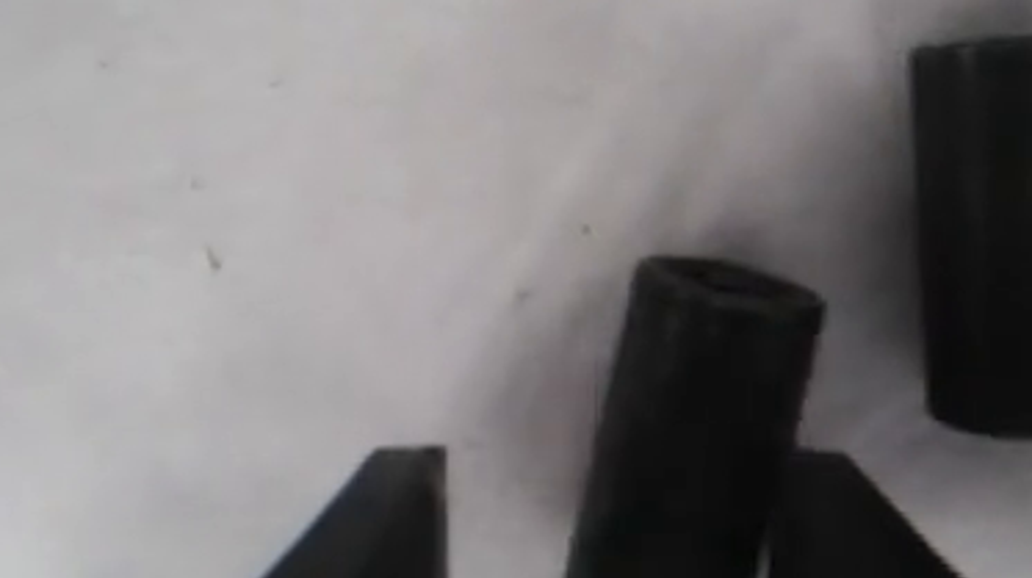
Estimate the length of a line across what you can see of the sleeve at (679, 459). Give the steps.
Actual span ≈ 1.6 cm
Edge pixels: (592, 438), (780, 484)
Apparent span = sqrt((780 - 592)^2 + (484 - 438)^2) = 194 px
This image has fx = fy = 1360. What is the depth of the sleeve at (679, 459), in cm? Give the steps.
Distance from the camera = focal length * actual span / apparent span = 1360 * 1.6 / 194 = 11.2 cm
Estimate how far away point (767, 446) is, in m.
0.11
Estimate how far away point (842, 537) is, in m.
0.10
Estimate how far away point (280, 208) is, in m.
0.13
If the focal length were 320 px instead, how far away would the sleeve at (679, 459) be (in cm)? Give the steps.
Distance from the camera = focal length * actual span / apparent span = 320 * 1.6 / 194 = 2.6 cm
